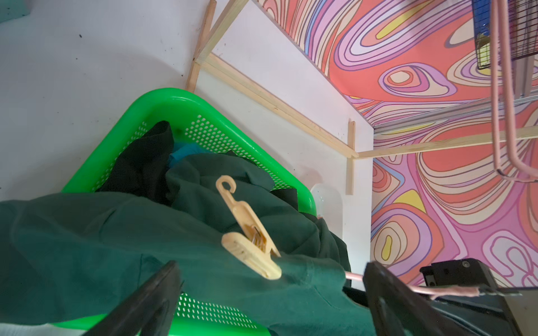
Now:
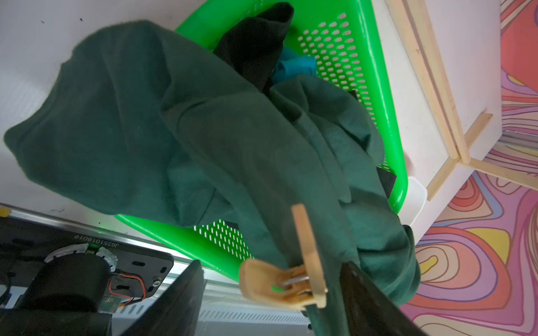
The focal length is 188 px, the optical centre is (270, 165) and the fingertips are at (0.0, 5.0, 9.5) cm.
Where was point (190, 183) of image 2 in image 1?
[121, 272]
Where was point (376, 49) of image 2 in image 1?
[229, 124]
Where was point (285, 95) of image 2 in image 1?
[175, 174]
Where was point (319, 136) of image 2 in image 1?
[206, 190]
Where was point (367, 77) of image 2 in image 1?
[234, 140]
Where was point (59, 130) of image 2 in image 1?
out of view
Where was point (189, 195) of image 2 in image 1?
[122, 278]
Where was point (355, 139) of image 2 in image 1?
[239, 179]
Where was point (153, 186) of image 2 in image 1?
[73, 287]
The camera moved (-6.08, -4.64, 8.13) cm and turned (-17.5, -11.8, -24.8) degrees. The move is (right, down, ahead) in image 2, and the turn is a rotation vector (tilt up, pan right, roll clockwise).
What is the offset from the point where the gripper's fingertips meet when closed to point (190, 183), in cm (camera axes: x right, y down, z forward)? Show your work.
In image 1: (121, 272)
Lens distortion: small, but non-square pixels can throw off triangulation
Depth by eye: about 14.0 cm
Right of the camera = (x - centre x) * depth / focal length = (190 - 270) * 14.0 / 188 = -6.0 cm
Down from the camera = (y - centre y) * depth / focal length = (183 - 165) * 14.0 / 188 = 1.3 cm
From the fingertips = (right, down, depth) - fingertips = (-6.0, 1.3, 14.0) - (0.0, 5.0, 9.5) = (-6.0, -3.7, 4.5) cm
Between the fingers? no
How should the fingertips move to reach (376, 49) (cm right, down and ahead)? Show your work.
In image 1: (229, 124)
Lens distortion: small
With the camera's turn undone = (229, 124) rotated by (17.5, 11.8, 24.8) degrees = (301, 53)
Shift in x = 301 - 376 = -75 px
Pixels from centre = 301 - 270 = 31 px
Depth = (focal length * move right - pixels from centre * move ahead) / shift = (188 * (-6.08) - 31 * 8.13) / (-75) = (-1143.04 - 252.03) / (-75) = -1395.07 / (-75) = 18.6 cm
Right of the camera: about 10.6 cm
Down from the camera: about -10.8 cm
From the fingertips = (right, down, depth) - fingertips = (10.6, -10.8, 18.6) - (0.0, 5.0, 9.5) = (10.6, -15.8, 9.1) cm
Between the fingers? no
